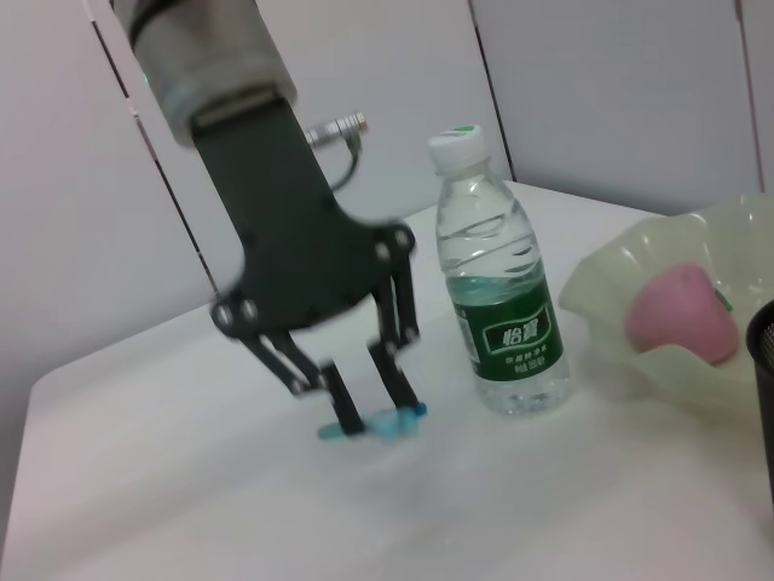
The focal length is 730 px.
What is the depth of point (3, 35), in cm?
70.4
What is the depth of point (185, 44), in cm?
29.5
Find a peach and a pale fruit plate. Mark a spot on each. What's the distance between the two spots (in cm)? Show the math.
Peach: pixel (680, 312), depth ≈ 43.5 cm
Pale fruit plate: pixel (605, 292), depth ≈ 48.9 cm
Difference in the image plane ≈ 3.1 cm
Depth difference = 48.9 - 43.5 = 5.4 cm
Total distance = √(difference in the image plane² + depth difference²) = √(3.1² + 5.4²) = 6.2 cm
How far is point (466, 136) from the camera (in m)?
0.40
